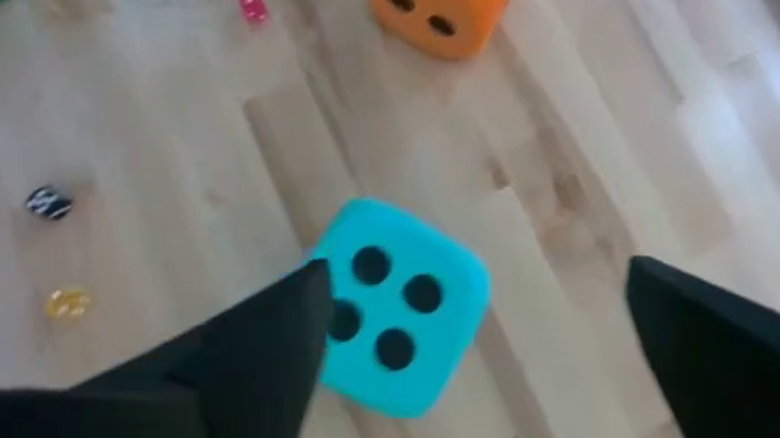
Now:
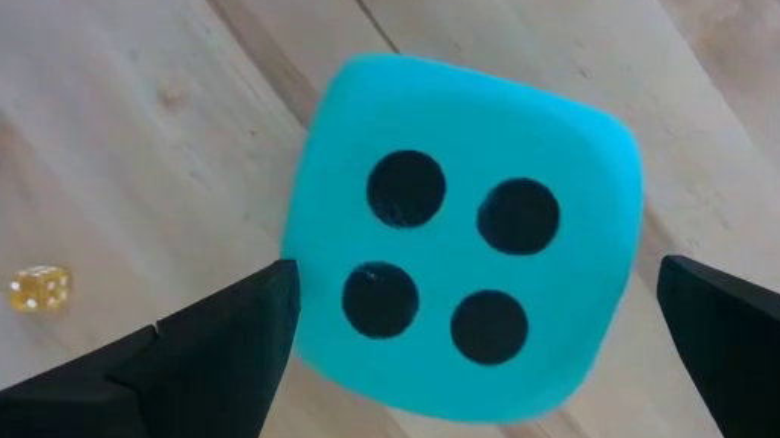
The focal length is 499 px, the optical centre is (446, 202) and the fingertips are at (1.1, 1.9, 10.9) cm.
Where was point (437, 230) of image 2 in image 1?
[381, 290]
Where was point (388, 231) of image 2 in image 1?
[356, 285]
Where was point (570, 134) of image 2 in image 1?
[456, 257]
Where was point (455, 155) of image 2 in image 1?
[400, 255]
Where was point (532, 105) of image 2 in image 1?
[441, 239]
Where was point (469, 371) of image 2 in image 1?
[379, 372]
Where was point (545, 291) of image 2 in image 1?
[428, 335]
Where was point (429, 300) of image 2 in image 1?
[368, 326]
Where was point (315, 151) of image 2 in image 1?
[329, 236]
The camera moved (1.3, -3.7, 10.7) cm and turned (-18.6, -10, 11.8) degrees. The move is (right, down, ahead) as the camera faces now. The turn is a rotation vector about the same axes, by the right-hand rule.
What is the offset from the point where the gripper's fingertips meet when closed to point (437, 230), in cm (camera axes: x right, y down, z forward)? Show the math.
Same point in image 1: (381, 290)
Lens distortion: small
With the camera's turn undone = (381, 290) rotated by (18.6, 10, -11.8) degrees = (471, 130)
Shift in y = 130 - 230 = -100 px
Pixels from centre = 130 - 202 = -72 px
Depth = (focal length × move down - pixels from centre × move ahead) / shift = (499 × (-3.7) - (-72) × 10.7) / (-100) = (-1846.3 - (-770.4)) / (-100) = -1075.9 / (-100) = 10.8 cm
Right of the camera = (x - centre x) × depth / focal length = (437 - 446) × 10.8 / 499 = -0.2 cm
Down from the camera = (y - centre y) × depth / focal length = (230 - 202) × 10.8 / 499 = 0.6 cm
From the fingertips = (right, down, depth) - fingertips = (-0.2, 0.6, 10.8) - (1.1, 1.9, 10.9) = (-1.3, -1.3, -0.1) cm
Between the fingers? maybe
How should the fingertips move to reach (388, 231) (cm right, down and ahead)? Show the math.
Same point in image 1: (356, 285)
Lens distortion: small
With the camera's turn undone = (356, 285) rotated by (18.6, 10, -11.8) degrees = (446, 130)
Shift in y = 130 - 231 = -101 px
Pixels from centre = 130 - 202 = -72 px
Depth = (focal length × move down - pixels from centre × move ahead) / shift = (499 × (-3.7) - (-72) × 10.7) / (-101) = (-1846.3 - (-770.4)) / (-101) = -1075.9 / (-101) = 10.7 cm
Right of the camera = (x - centre x) × depth / focal length = (388 - 446) × 10.7 / 499 = -1.2 cm
Down from the camera = (y - centre y) × depth / focal length = (231 - 202) × 10.7 / 499 = 0.6 cm
From the fingertips = (right, down, depth) - fingertips = (-1.2, 0.6, 10.7) - (1.1, 1.9, 10.9) = (-2.3, -1.3, -0.2) cm
Between the fingers? maybe
